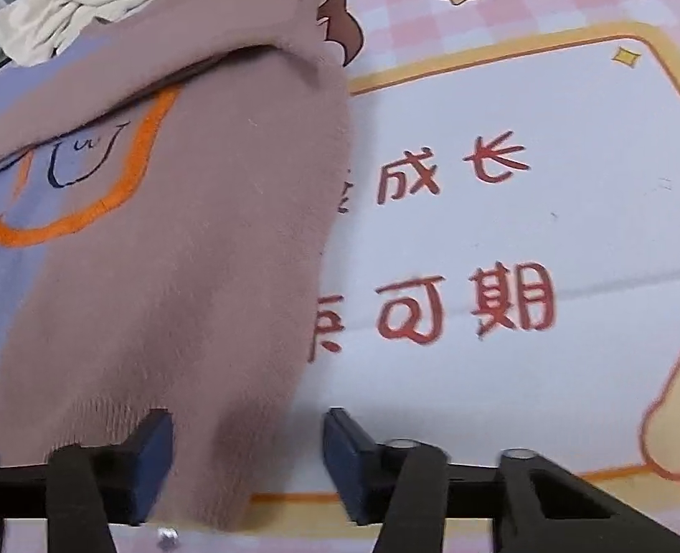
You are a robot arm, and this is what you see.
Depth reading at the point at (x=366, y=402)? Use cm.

17.3 cm.

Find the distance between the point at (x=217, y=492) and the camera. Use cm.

16.1 cm.

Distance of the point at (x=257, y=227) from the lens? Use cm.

22.2 cm.

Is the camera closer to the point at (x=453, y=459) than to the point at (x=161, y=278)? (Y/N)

Y.

